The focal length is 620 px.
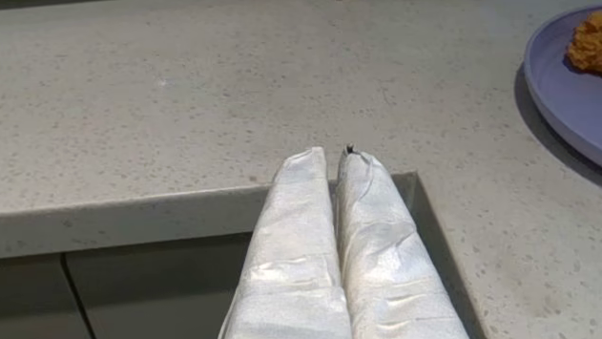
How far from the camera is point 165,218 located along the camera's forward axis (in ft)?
1.153

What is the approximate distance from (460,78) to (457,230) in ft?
0.441

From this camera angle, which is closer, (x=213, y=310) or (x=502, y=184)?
(x=502, y=184)

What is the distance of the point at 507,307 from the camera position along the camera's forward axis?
0.305m

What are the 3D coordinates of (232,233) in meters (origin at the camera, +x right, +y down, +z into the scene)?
(-0.044, 0.041, 0.388)

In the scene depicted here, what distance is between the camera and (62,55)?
1.456ft

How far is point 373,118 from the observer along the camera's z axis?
0.393 meters

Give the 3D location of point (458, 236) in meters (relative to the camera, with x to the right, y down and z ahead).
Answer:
(0.083, 0.036, 0.330)

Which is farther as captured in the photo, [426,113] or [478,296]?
[426,113]

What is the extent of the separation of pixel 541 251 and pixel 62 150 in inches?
11.11

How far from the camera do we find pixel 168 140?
1.241 feet

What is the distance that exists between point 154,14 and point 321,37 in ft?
0.443

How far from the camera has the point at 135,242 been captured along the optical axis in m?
0.358

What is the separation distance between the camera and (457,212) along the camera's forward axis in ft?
1.120

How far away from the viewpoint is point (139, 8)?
492 millimetres

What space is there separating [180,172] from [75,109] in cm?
9.7

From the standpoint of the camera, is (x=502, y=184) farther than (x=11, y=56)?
No

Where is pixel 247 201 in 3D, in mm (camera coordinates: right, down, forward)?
(-31, 19, 355)

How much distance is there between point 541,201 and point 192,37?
10.53 inches

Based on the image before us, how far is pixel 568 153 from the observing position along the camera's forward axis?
0.381 meters

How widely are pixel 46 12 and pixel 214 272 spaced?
255mm
